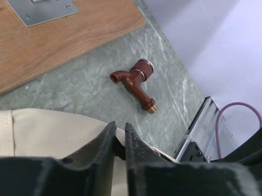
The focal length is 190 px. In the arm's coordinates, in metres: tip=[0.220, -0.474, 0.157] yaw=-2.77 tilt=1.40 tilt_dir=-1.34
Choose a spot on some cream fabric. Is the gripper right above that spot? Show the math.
Cream fabric: at (31, 129)
Spot straight below the gripper: (59, 153)
Error right in the image ≈ -0.049 m
Error up in the image ≈ 0.006 m
Image right, in the arm's axes = (cos(yaw), sin(yaw)) = (cos(-2.77), sin(-2.77)) = (-0.932, -0.363)
Image up, in the arm's axes = (-sin(yaw), cos(yaw)) = (0.363, -0.932)
Move = error right * image right + error up * image up = -0.049 * (-0.932, -0.363) + 0.006 * (0.363, -0.932) = (0.048, 0.012) m
New position = tip + move = (0.220, -0.474) + (0.048, 0.012) = (0.268, -0.462) m
Length of the move = sqrt(0.048^2 + 0.012^2) = 0.049 m
Lined up (within 0.02 m)? 0.049 >= 0.02, so no
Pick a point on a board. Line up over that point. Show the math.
Board: at (10, 47)
Spot straight below the gripper: (59, 153)
Error right in the image ≈ -0.089 m
Error up in the image ≈ 0.116 m
Image right, in the arm's axes = (cos(yaw), sin(yaw)) = (cos(-2.77), sin(-2.77)) = (-0.932, -0.363)
Image up, in the arm's axes = (-sin(yaw), cos(yaw)) = (0.363, -0.932)
Move = error right * image right + error up * image up = -0.089 * (-0.932, -0.363) + 0.116 * (0.363, -0.932) = (0.125, -0.076) m
New position = tip + move = (0.220, -0.474) + (0.125, -0.076) = (0.345, -0.550) m
Length of the move = sqrt(0.125^2 + (-0.076)^2) = 0.146 m
Lined up already (within 0.02 m)? 0.146 >= 0.02, so no
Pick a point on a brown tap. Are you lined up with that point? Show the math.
Brown tap: at (134, 82)
Spot straight below the gripper: (59, 153)
Error right in the image ≈ 0.104 m
Error up in the image ≈ 0.139 m
Image right, in the arm's axes = (cos(yaw), sin(yaw)) = (cos(-2.77), sin(-2.77)) = (-0.932, -0.363)
Image up, in the arm's axes = (-sin(yaw), cos(yaw)) = (0.363, -0.932)
Move = error right * image right + error up * image up = 0.104 * (-0.932, -0.363) + 0.139 * (0.363, -0.932) = (-0.046, -0.167) m
New position = tip + move = (0.220, -0.474) + (-0.046, -0.167) = (0.174, -0.641) m
Length of the move = sqrt((-0.046)^2 + (-0.167)^2) = 0.173 m
Lined up (within 0.02 m)? 0.173 >= 0.02, so no
